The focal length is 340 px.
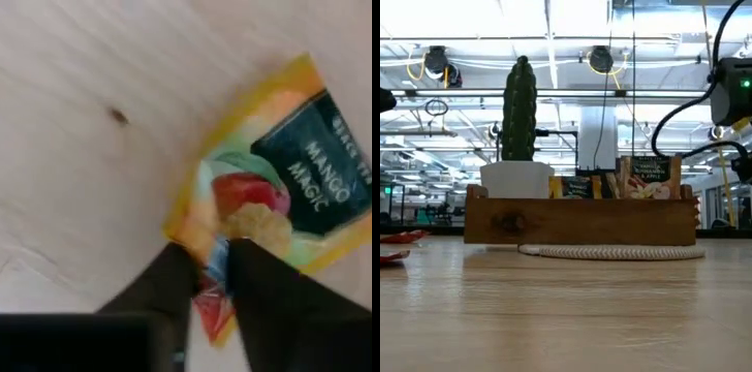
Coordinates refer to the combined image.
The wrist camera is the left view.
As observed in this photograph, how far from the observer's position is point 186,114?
9.7cm

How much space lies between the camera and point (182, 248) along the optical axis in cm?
9.2

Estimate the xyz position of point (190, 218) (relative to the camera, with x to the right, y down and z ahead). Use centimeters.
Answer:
(0.1, 0.9, 9.5)

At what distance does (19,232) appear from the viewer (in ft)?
0.356

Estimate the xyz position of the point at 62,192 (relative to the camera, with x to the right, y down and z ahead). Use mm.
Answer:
(-39, 2, 104)

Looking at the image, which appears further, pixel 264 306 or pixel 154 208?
pixel 154 208

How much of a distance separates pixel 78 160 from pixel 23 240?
0.035 m

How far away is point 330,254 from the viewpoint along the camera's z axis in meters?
0.108

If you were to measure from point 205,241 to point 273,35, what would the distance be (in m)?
0.059

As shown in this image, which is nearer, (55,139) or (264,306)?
(264,306)

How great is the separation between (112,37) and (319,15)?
0.184 ft

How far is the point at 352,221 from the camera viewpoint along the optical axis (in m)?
0.105

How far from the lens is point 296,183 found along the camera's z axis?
10.1 centimetres

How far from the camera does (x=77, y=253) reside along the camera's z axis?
112 millimetres

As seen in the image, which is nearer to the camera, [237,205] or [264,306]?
[264,306]

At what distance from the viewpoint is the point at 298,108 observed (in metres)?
0.095

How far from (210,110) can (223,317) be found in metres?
0.061
